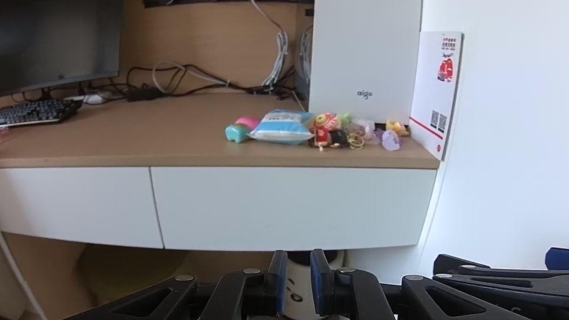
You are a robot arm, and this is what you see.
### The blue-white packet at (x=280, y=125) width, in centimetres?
7.9 centimetres

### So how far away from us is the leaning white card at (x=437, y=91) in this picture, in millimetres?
468 millimetres

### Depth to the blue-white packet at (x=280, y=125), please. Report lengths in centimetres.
46.8 centimetres

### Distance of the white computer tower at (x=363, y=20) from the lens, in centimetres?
49.6 centimetres

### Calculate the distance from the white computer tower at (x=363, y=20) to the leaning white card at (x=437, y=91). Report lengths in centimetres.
18.5 centimetres

